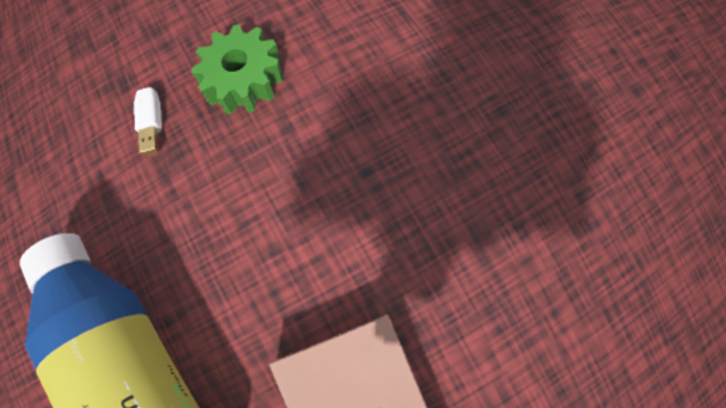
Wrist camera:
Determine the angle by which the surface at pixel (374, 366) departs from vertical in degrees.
90
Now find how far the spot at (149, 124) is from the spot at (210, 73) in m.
0.037
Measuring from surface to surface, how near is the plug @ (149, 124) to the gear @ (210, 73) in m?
0.022
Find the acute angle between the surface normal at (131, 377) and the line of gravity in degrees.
45
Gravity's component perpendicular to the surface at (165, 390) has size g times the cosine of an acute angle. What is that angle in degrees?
68
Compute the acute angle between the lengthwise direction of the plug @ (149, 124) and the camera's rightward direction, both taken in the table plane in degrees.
79
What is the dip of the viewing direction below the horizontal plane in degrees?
76
